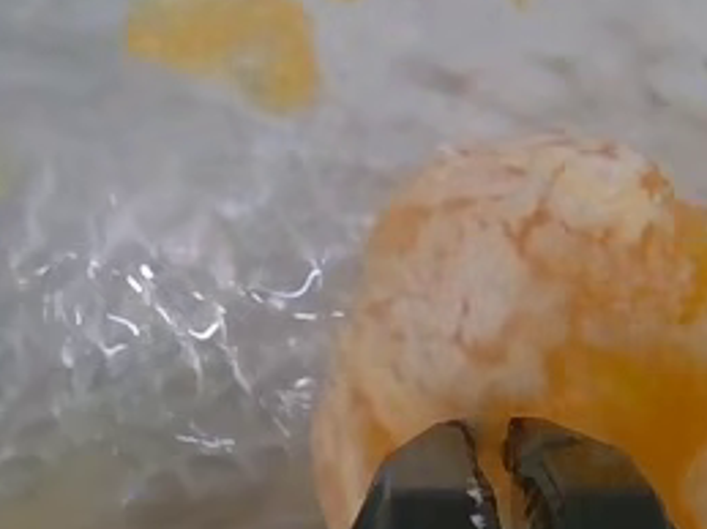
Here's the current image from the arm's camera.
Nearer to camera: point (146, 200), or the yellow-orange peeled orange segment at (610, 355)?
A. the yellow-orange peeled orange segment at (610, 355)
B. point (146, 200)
A
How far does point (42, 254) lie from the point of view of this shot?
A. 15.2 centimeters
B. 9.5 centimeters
A
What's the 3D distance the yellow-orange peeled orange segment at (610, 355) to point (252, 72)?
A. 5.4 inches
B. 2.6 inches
B
